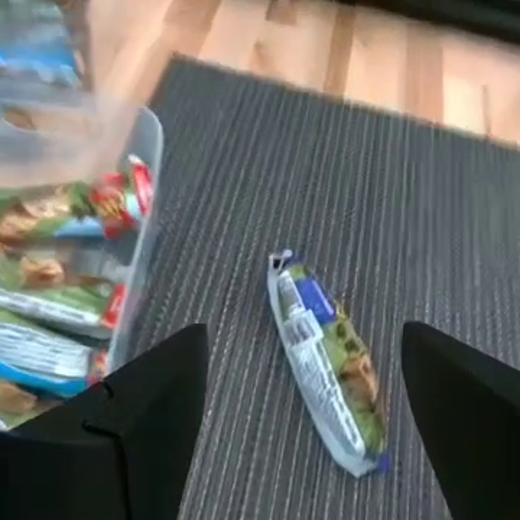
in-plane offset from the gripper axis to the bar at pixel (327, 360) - 2.4 centimetres right, 8.7 centimetres down
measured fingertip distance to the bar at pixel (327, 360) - 16.4 centimetres
